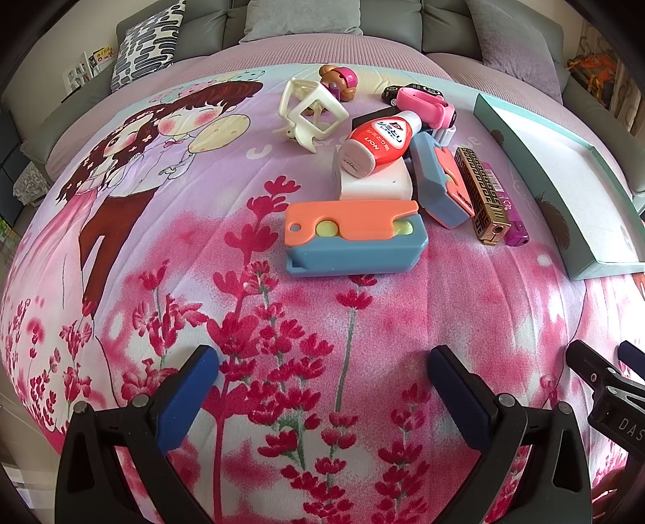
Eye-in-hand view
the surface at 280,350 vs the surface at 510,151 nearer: surface at 280,350
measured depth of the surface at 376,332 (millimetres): 106
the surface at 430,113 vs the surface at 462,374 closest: surface at 462,374
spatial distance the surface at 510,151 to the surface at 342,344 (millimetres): 237
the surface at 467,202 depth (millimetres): 120
